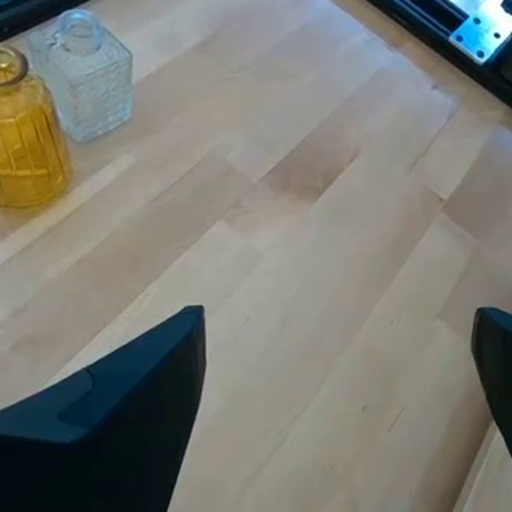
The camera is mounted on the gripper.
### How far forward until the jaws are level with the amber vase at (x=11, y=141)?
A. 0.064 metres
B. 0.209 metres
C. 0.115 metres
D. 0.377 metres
B. 0.209 metres

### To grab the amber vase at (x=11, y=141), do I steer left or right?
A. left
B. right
A. left

